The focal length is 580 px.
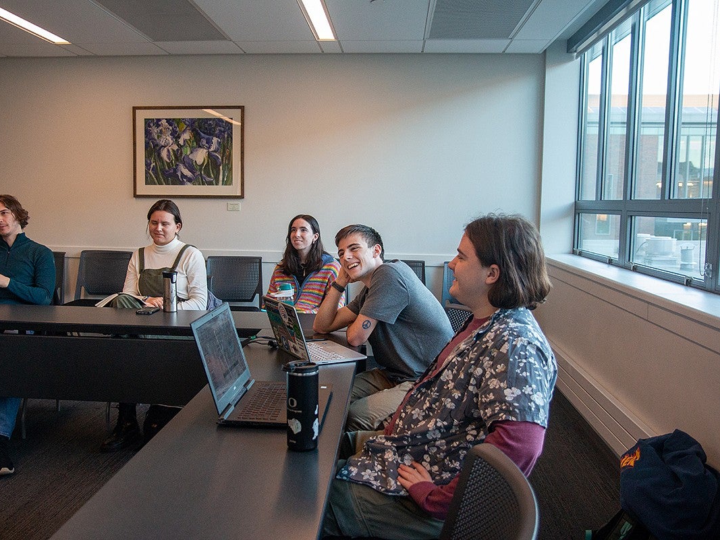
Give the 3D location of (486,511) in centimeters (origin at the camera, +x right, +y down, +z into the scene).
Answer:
(21, 40, 97)

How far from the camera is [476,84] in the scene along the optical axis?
16.1 ft

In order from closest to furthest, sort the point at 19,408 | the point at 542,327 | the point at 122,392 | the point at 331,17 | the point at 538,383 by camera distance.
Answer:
the point at 538,383 < the point at 122,392 < the point at 19,408 < the point at 331,17 < the point at 542,327

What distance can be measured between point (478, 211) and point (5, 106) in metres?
4.40

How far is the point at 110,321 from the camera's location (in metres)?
2.70

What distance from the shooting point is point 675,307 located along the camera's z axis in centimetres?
245

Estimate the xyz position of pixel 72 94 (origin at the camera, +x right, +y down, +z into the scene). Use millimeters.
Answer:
(-2602, -1585, 5193)

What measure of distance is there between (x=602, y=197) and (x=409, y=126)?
167 centimetres

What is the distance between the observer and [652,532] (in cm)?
193

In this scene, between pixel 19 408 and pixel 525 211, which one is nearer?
pixel 19 408

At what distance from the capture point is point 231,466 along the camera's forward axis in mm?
1288

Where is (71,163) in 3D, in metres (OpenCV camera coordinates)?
(-2.65, -0.98, 5.27)

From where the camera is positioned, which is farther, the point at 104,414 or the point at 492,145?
the point at 492,145

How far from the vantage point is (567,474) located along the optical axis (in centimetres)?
286

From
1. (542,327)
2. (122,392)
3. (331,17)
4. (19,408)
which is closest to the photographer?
(122,392)

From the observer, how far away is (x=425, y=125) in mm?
4976

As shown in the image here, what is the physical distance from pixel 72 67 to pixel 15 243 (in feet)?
7.66

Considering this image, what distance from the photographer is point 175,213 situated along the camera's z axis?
11.3ft

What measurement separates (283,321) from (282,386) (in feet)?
1.42

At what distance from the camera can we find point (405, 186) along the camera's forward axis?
5.05m

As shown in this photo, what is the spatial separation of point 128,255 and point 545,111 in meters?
3.76

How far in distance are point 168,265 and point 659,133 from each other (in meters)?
2.92
